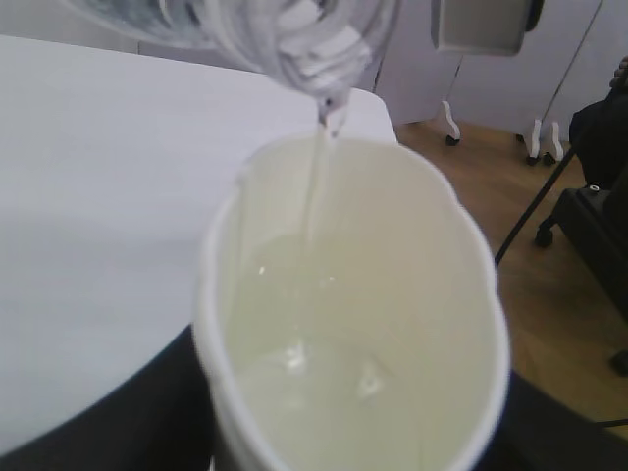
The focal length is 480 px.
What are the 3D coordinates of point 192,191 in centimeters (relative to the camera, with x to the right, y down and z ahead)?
(-8.3, -1.9, 33.2)

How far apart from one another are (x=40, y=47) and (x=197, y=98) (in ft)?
0.52

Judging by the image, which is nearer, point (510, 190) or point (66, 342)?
point (66, 342)

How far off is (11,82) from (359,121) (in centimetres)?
29.5

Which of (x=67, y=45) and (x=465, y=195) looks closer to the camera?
(x=67, y=45)

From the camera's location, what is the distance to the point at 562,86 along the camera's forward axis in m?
1.88

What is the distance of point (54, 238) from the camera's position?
0.28m

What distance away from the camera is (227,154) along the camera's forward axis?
375mm

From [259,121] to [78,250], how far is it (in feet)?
0.66

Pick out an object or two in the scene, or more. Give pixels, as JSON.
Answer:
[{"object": "cup", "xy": [353, 323]}]

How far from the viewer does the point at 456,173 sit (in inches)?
67.34

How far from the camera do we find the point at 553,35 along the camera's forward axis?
174.2 cm

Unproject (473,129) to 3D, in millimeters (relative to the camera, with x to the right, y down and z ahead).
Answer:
(658, -374, 2003)

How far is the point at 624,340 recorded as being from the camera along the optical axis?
1.21 m

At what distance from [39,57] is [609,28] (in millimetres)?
1920

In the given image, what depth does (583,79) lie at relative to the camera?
6.124 feet

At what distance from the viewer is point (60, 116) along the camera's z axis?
37.5 centimetres
